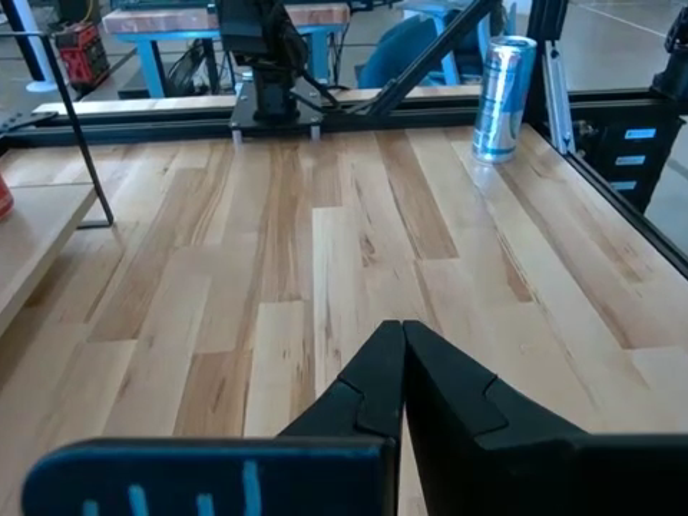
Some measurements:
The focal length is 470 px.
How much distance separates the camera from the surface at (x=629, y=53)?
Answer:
3.493 metres.
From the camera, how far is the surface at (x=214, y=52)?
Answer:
Its depth is about 2.749 metres.
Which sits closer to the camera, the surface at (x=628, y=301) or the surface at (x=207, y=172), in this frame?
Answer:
The surface at (x=628, y=301) is the nearer one.
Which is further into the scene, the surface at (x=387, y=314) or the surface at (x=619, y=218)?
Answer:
Farther: the surface at (x=619, y=218)
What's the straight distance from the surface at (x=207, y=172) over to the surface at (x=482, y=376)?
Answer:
0.546 metres
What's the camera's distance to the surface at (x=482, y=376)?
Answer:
Approximately 0.074 metres.
